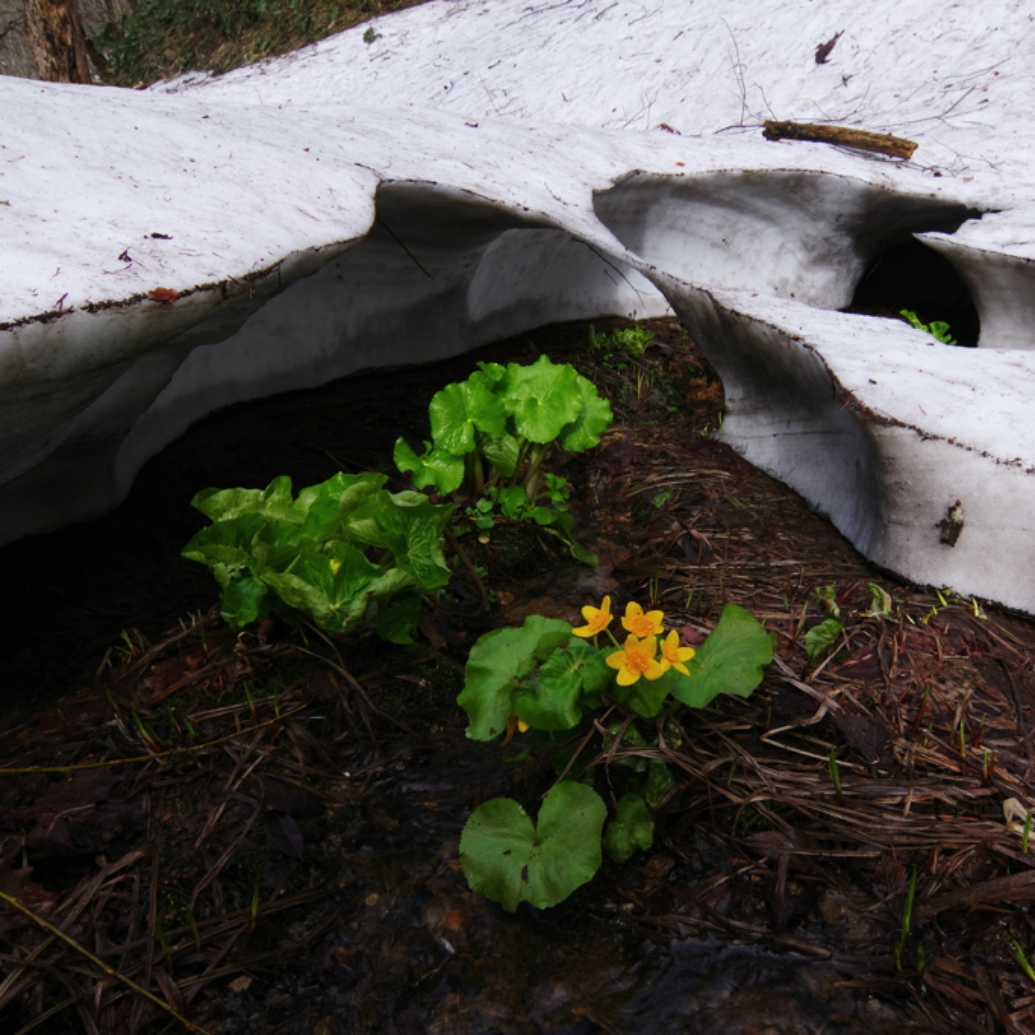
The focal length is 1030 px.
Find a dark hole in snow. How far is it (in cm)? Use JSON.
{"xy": [919, 288], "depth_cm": 155.6}
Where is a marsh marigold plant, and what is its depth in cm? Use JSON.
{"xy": [553, 720], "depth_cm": 56.4}
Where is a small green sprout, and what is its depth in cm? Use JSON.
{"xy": [906, 917], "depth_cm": 50.8}
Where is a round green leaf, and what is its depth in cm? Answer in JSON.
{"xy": [534, 847], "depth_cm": 54.1}
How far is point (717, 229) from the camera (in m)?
1.327
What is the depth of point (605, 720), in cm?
59.9
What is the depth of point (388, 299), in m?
1.189
